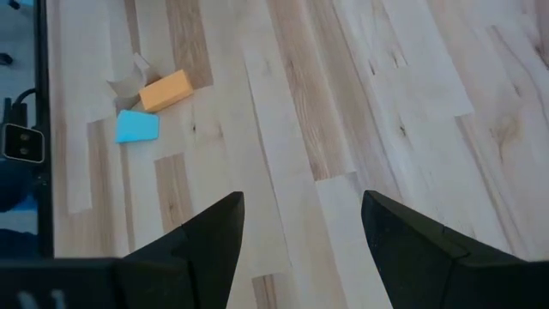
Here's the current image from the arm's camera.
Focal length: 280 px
Q: If the camera image were mistakenly flipped horizontally, would the light blue block located at (x=138, y=124) appear to the right or left of the gripper? Return JSON.
A: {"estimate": "right"}
Q: For the light blue block located at (x=138, y=124) to be kept by the crop, which half of the frame should be trimmed off, right or left? Return JSON.
A: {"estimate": "right"}
